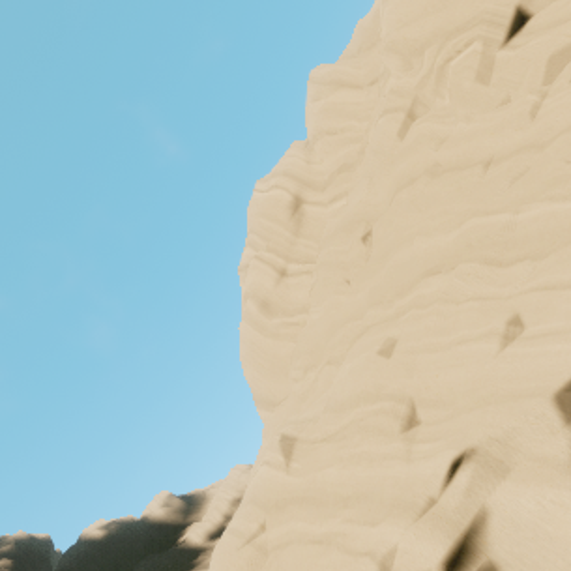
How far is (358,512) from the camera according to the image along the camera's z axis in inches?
410

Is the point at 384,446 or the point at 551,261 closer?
the point at 384,446

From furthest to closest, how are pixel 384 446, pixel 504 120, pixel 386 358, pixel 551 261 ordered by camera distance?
pixel 504 120 > pixel 386 358 > pixel 551 261 > pixel 384 446

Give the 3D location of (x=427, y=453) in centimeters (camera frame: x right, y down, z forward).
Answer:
(240, 293, 1035)

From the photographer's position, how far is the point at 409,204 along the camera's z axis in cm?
1741

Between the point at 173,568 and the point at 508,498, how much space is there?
7475 cm

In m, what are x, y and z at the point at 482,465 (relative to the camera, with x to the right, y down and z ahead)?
(3.04, 2.85, 9.51)

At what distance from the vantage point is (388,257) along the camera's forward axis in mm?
17450

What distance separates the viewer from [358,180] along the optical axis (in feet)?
72.5

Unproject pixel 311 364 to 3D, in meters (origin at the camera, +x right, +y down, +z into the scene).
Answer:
(0.76, 2.55, 18.95)

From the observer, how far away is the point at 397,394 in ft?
39.9

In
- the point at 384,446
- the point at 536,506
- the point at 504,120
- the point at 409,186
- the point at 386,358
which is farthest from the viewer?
the point at 409,186

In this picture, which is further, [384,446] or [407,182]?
[407,182]

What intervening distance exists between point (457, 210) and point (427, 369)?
4950mm

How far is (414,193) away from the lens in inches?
684

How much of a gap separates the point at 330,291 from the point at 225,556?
9048 millimetres

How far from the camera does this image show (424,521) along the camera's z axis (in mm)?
9329

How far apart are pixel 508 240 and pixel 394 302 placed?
127 inches

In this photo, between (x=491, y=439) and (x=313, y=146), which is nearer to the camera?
(x=491, y=439)

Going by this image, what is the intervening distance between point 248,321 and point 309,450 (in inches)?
446

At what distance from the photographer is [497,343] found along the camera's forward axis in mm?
11316

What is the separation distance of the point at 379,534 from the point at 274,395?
44.7ft

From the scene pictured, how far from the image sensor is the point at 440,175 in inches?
670
